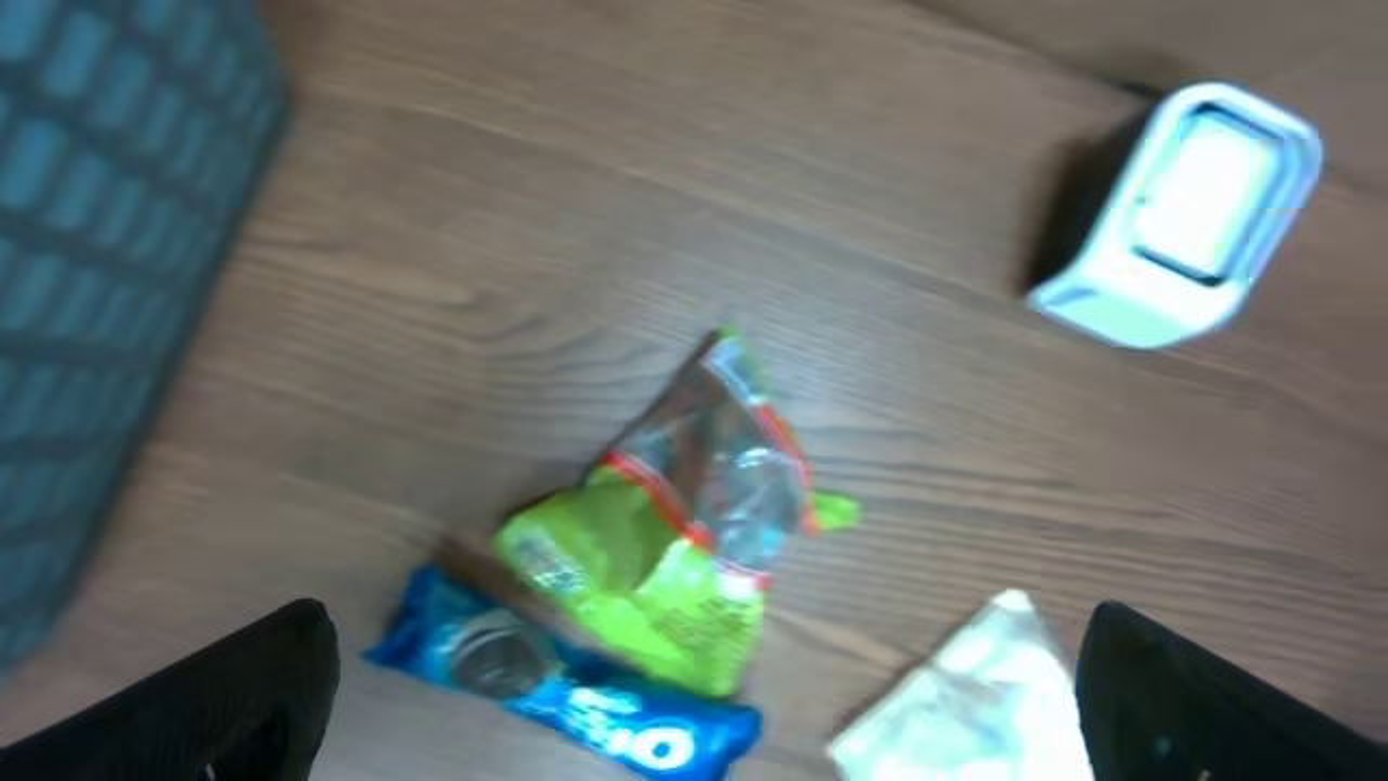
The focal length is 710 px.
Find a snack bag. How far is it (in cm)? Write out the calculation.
Position in the image: (647, 545)
Opposite edges: (591, 632), (798, 446)
Span in the image = √((798 − 591)² + (632 − 446)²) = 278 px
Physical span ≈ 14.2 cm
Depth = focal length × physical span ÷ span in the image = 710 × 14.2 ÷ 278 = 36.3 cm
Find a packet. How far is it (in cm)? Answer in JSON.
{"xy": [460, 641], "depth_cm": 33.2}
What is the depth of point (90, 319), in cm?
25.7
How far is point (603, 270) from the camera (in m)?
0.392
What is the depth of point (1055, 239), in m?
0.426
